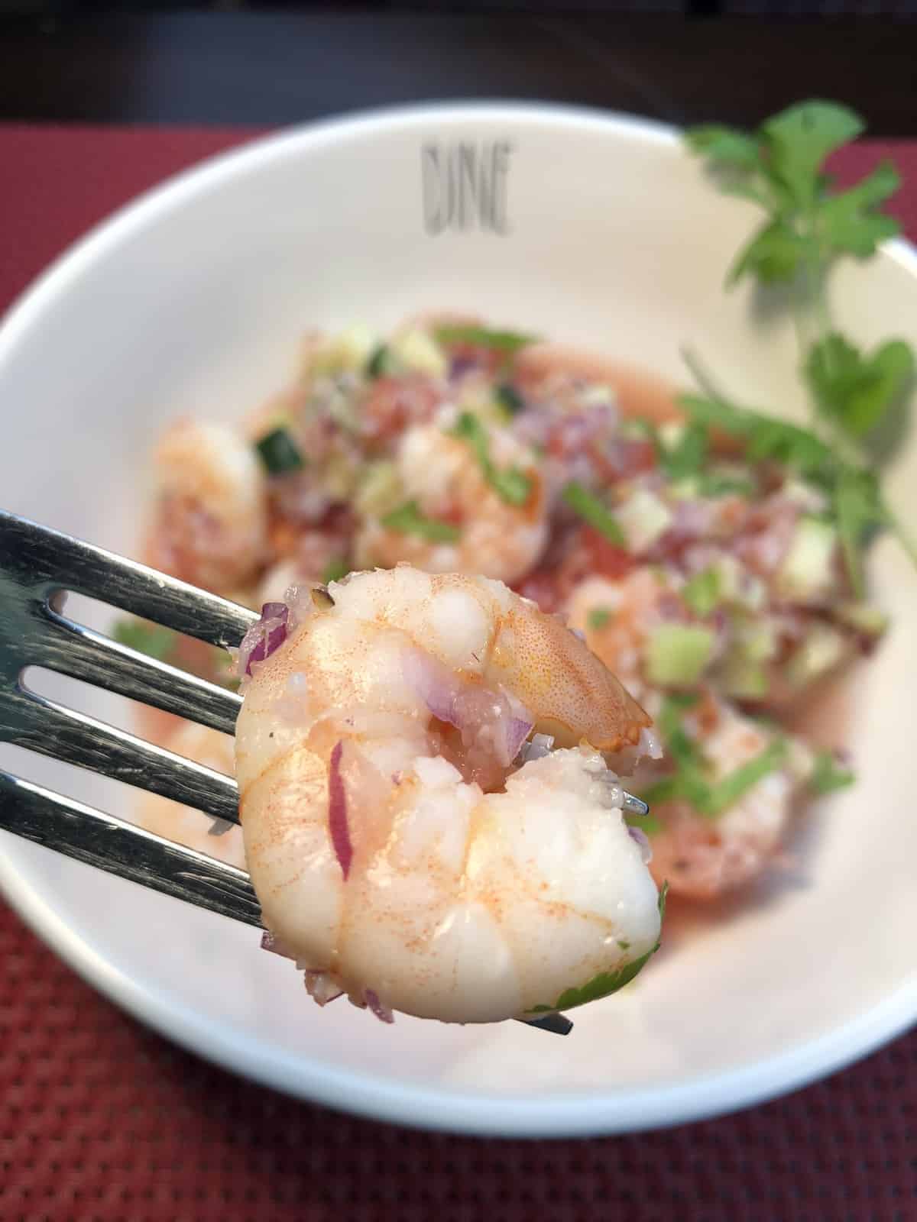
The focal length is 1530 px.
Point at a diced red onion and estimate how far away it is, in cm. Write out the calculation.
Location: (339, 812)
Edge pixels: (335, 743), (345, 880)
Size in the image = sqrt((345 - 335)**2 + (880 - 743)**2) = 137 px
Real size ~ 1.4 cm
Distance = focal length * real size / size in the image = 1530 * 1.4 / 137 = 15.6 cm
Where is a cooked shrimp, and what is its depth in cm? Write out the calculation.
Location: (438, 800)
Edge pixels: (332, 583), (544, 1005)
Size in the image = sqrt((544 - 332)**2 + (1005 - 583)**2) = 472 px
Real size ~ 4.7 cm
Distance = focal length * real size / size in the image = 1530 * 4.7 / 472 = 15.2 cm
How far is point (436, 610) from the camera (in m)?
0.158
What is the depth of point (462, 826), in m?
0.151
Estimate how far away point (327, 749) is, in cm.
15.3
